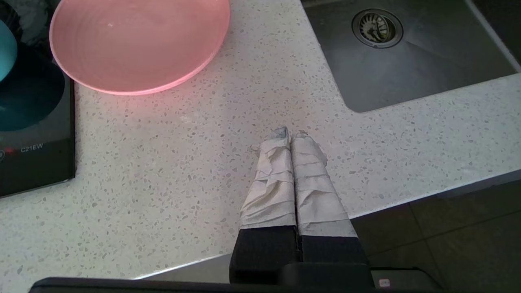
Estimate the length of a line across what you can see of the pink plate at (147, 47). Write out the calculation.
Actual size ≈ 17.9 cm
Edges: (50, 47), (220, 47)
Size in pixels = 220 - 50 = 170 px
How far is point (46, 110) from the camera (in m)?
0.291
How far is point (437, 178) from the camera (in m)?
0.259
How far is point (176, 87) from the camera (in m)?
0.300
